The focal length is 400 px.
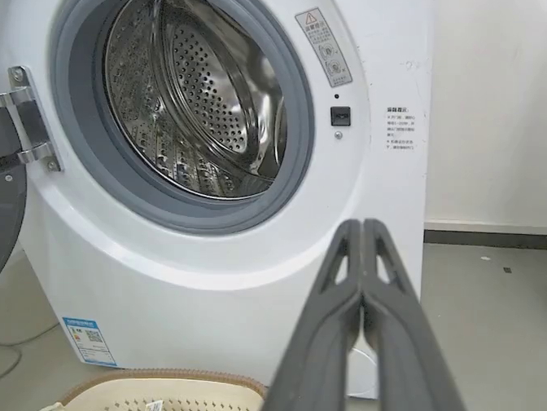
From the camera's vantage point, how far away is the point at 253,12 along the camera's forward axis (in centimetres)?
42.3

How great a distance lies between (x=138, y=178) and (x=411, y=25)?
438 mm

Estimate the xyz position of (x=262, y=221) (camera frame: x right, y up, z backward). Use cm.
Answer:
(-1.3, -2.1, -55.0)

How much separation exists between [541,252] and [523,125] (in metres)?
0.346

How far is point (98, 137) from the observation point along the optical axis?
1.976 feet

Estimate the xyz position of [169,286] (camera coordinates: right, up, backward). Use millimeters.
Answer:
(-149, -119, -630)

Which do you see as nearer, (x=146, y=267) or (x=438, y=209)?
(x=146, y=267)

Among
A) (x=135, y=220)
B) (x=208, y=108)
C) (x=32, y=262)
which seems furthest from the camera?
(x=208, y=108)

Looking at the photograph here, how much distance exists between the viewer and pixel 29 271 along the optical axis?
120.9 cm

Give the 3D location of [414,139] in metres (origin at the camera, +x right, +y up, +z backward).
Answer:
(0.150, 0.071, -0.407)

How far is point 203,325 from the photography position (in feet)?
2.128

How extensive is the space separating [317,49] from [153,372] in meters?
0.480

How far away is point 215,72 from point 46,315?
0.677 metres

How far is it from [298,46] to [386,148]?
14.2 centimetres

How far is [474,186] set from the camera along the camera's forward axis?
2.969 feet

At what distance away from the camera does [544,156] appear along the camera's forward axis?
81.5 centimetres

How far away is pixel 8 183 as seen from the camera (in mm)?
570

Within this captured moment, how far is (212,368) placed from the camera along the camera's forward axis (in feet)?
2.276

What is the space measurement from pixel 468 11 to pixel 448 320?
2.105ft

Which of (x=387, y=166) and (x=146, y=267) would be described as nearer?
(x=387, y=166)

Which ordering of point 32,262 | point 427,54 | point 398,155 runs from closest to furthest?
point 427,54, point 398,155, point 32,262

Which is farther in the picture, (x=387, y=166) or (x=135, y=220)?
(x=135, y=220)

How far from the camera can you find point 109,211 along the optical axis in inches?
24.60
